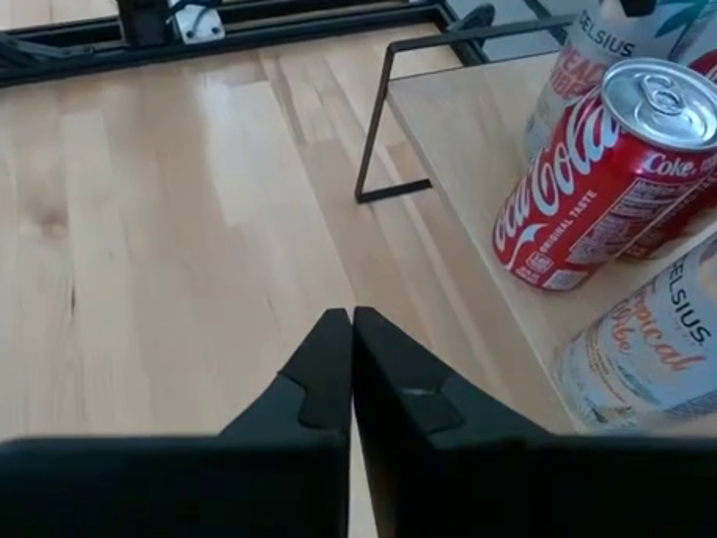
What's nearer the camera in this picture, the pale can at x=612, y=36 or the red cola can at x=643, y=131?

That's the red cola can.

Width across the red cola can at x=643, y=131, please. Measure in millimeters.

Looks like 62 millimeters.

